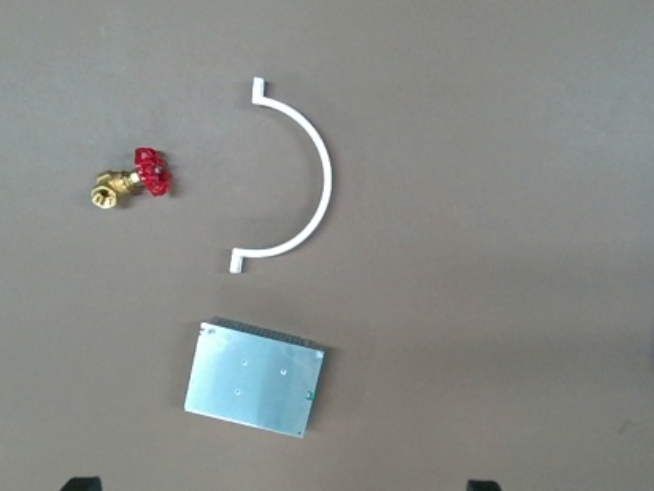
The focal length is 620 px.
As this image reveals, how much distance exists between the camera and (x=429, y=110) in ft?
2.10

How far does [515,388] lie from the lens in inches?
26.32

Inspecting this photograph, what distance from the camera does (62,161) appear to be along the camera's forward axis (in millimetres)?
650

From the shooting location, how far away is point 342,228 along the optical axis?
65.3 centimetres

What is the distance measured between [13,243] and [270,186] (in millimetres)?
286

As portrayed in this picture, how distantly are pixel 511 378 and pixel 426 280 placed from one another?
14.6cm

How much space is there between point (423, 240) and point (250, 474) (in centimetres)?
32.5

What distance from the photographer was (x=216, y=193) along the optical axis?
65.1 centimetres

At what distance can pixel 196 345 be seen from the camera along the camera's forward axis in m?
0.67

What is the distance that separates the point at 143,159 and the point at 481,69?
35.1 cm

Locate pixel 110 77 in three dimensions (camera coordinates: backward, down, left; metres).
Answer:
(-0.641, -0.173, 0.223)

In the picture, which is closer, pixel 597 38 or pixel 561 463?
pixel 597 38

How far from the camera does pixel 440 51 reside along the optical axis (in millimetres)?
635

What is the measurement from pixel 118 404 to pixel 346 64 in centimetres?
44.3

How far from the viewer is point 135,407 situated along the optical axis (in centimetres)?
67.6

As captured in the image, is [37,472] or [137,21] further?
[37,472]

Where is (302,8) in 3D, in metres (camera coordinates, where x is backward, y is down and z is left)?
(-0.632, -0.237, 0.025)

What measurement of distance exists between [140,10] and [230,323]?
33.4 cm

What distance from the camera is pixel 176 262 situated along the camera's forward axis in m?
0.66

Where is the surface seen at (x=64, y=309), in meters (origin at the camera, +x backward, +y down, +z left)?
(-0.665, 0.070, 0.287)
